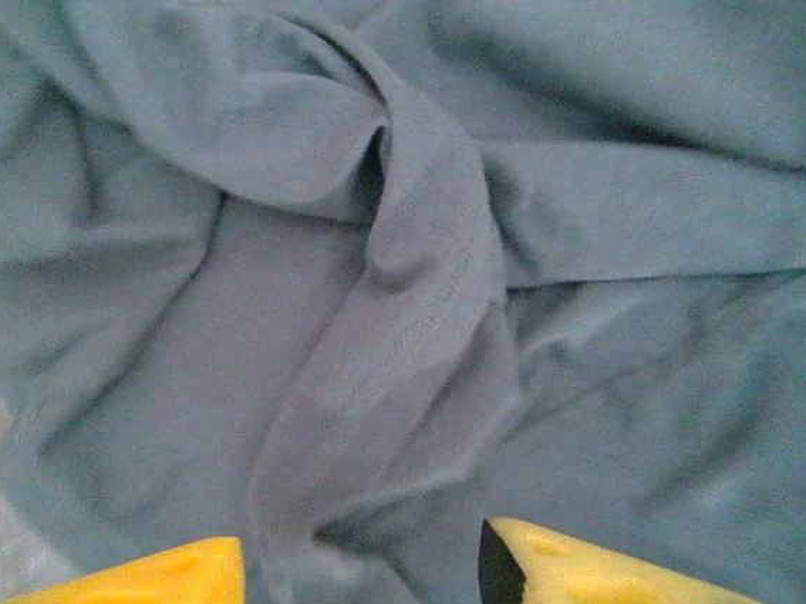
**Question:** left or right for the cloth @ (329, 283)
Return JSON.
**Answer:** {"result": "left"}

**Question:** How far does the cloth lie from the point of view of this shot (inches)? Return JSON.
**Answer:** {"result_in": 7.9}

